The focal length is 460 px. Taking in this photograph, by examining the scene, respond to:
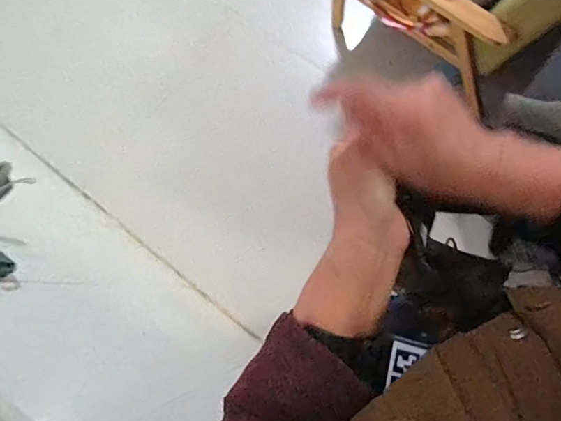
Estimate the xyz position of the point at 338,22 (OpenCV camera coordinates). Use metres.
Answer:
(0.198, -0.623, 1.446)

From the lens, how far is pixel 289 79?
108.76 inches

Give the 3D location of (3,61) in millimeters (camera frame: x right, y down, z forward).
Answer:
(-999, -570, 1899)

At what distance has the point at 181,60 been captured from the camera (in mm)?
1850

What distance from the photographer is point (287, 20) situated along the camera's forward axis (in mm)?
2629

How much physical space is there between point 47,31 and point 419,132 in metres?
1.967

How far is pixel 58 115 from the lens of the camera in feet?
6.539

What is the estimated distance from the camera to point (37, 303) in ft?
2.595

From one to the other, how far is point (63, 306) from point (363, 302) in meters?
0.658

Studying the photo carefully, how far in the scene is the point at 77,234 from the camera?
1.301m

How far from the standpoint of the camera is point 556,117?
2.110ft

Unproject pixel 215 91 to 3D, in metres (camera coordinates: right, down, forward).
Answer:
(-0.239, -0.484, 1.875)

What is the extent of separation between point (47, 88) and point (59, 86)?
0.043 m

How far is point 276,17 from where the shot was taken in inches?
103.17

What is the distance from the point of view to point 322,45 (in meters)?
2.643

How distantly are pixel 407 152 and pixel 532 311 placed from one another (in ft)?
0.399
